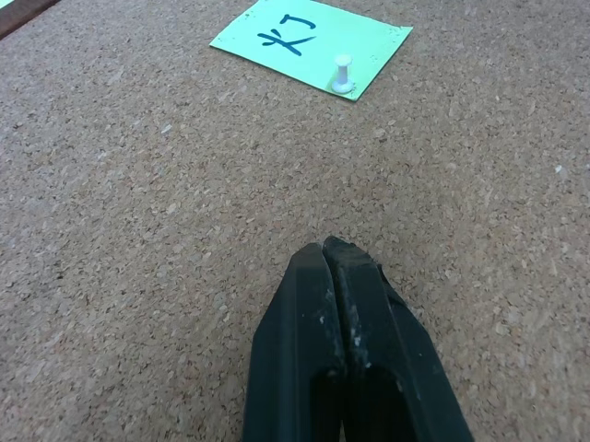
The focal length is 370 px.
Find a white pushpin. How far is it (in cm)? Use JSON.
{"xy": [343, 85], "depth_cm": 14.1}
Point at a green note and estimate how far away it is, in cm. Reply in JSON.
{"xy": [293, 37], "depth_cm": 16.0}
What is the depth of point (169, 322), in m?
0.10
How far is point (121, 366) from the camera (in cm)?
9.4
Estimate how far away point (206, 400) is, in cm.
8.9
